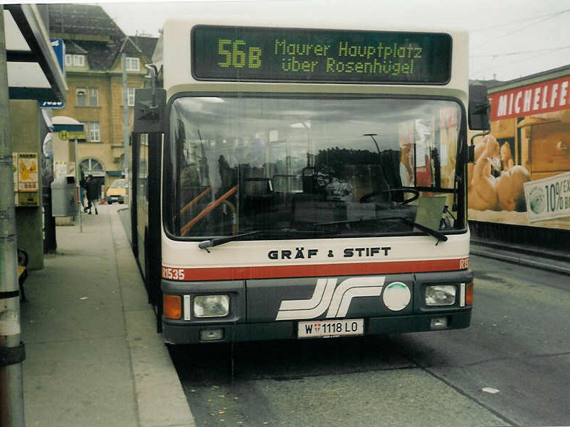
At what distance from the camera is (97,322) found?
6832 mm

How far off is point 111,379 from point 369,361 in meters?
2.25

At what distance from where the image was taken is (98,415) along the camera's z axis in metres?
4.22

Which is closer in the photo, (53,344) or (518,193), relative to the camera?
(53,344)

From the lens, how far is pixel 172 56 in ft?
15.0

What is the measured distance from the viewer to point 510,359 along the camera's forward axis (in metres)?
5.86

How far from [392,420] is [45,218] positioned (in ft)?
32.5

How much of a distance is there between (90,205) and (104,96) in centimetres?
978

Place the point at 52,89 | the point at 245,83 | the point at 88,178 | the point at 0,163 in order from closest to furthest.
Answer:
the point at 0,163, the point at 245,83, the point at 52,89, the point at 88,178

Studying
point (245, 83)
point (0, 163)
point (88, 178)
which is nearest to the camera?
point (0, 163)

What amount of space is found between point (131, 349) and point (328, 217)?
2280 millimetres

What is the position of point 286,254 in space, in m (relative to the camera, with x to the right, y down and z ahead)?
(0.01, 0.31, 4.79)

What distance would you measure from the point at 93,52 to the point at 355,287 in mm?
11848

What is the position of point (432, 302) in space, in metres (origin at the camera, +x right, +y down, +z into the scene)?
(1.18, 0.71, 5.08)

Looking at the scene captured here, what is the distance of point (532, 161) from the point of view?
13.4m

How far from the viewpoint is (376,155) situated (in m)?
4.90

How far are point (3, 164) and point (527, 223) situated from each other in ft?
40.5

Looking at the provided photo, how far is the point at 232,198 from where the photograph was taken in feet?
15.5

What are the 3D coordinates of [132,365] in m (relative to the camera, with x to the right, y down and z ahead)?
(-1.26, 1.26, 5.26)

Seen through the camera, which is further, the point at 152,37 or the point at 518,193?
the point at 518,193

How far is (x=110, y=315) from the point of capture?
23.4ft

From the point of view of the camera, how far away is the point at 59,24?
31.6ft

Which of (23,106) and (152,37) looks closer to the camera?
(152,37)
